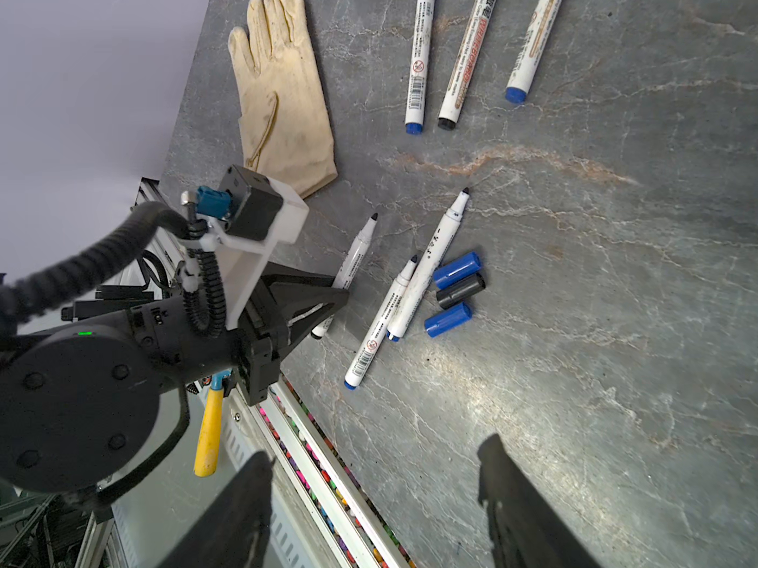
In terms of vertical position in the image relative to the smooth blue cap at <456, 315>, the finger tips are further down.
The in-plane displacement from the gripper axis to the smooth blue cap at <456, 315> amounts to 0.058 m to the right and 0.059 m down.
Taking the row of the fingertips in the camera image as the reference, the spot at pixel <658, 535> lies below it.
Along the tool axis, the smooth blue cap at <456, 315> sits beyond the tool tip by 0.153 m.
